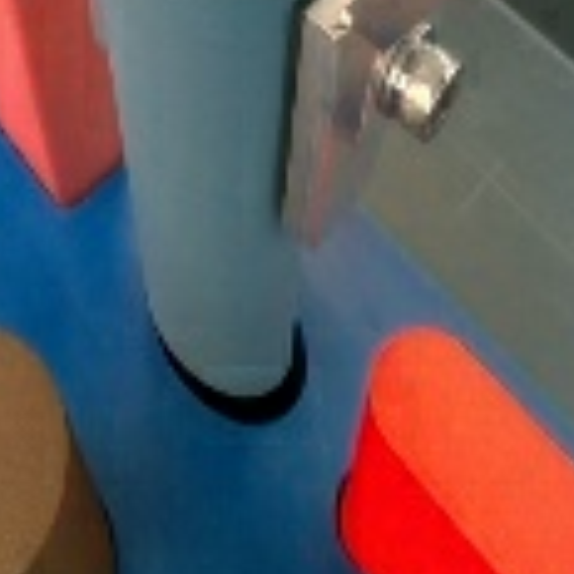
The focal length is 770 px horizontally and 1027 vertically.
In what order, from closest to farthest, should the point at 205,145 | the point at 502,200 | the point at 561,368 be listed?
the point at 205,145 → the point at 561,368 → the point at 502,200

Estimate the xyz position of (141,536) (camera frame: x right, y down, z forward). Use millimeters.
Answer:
(-33, 43, 174)

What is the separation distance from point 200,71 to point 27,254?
10.6 centimetres

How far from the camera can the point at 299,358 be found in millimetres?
195

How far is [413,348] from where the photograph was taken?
13.7 centimetres

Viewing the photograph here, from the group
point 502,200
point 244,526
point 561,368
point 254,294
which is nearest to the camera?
point 254,294

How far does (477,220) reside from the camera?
271 mm

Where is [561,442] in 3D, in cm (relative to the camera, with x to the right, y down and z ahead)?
(6.2, 2.7, 18.6)

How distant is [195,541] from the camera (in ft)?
0.572

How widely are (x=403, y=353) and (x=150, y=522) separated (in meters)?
0.071

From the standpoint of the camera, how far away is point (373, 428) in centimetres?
13.5

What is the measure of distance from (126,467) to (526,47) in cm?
20.3

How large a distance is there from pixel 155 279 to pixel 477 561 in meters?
0.077

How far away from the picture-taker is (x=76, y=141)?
195 millimetres

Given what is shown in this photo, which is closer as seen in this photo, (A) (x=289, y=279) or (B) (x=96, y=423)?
(A) (x=289, y=279)

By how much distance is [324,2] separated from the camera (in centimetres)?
10.5

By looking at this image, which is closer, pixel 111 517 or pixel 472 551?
pixel 472 551

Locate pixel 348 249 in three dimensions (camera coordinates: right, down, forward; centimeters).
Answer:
(1.6, -0.7, 20.6)

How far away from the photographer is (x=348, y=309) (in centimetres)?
19.9

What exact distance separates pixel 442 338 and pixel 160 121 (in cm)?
5.6

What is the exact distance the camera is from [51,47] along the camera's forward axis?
0.567 ft

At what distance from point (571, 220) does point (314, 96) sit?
0.184 metres

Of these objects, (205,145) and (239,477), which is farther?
(239,477)
